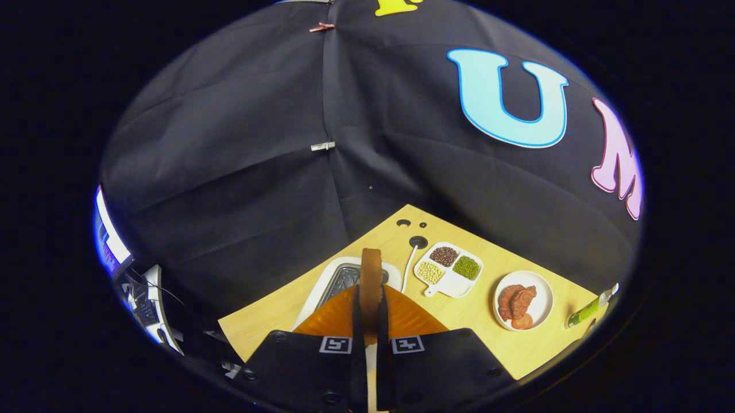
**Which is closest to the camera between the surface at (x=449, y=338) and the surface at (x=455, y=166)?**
the surface at (x=449, y=338)

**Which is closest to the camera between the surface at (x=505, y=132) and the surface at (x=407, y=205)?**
the surface at (x=505, y=132)

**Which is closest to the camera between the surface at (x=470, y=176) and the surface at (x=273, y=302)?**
the surface at (x=273, y=302)

